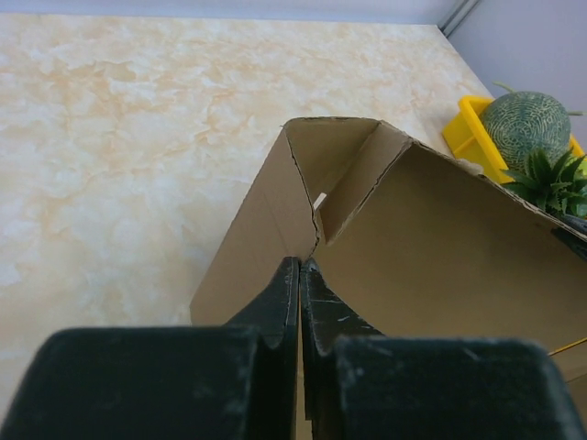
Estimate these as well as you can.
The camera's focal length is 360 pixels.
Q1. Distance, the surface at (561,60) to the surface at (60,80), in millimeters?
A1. 776mm

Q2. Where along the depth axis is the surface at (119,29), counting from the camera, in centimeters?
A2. 37.9cm

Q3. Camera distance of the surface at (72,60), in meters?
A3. 0.339m

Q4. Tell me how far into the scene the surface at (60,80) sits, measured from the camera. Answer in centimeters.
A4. 32.4cm

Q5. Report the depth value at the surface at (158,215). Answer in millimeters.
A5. 303mm

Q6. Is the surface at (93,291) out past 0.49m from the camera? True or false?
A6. False

